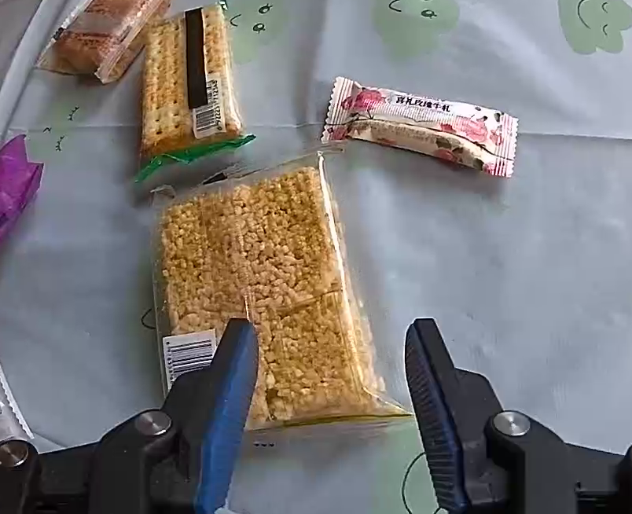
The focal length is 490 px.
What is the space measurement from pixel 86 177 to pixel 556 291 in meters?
0.230

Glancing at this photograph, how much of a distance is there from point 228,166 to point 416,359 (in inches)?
5.64

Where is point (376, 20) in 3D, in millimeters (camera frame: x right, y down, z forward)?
(31, -121, 226)

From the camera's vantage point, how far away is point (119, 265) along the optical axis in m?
0.211

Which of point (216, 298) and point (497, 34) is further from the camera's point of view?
point (497, 34)

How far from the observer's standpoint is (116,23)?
0.790 feet

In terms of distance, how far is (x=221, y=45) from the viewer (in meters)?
0.223

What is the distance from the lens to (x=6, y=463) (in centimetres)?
6.7

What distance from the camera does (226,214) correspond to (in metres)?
0.184

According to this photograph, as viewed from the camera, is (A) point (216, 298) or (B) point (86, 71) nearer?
(A) point (216, 298)

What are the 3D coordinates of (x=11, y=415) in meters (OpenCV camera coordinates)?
(-0.140, 0.077, 0.183)

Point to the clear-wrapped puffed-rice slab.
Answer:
(255, 273)

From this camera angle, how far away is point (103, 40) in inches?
9.34

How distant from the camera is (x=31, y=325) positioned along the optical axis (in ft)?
0.696

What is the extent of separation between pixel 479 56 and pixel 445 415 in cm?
18.2

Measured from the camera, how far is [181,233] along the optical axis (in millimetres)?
186

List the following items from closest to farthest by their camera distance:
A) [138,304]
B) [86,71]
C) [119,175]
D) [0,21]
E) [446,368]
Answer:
[446,368], [138,304], [119,175], [86,71], [0,21]
